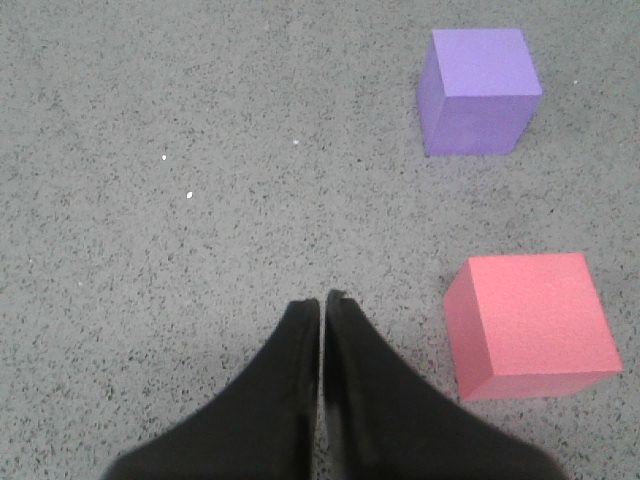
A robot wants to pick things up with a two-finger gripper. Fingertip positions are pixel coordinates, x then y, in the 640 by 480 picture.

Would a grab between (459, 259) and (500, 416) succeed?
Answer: Yes

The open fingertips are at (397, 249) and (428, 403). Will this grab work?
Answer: No

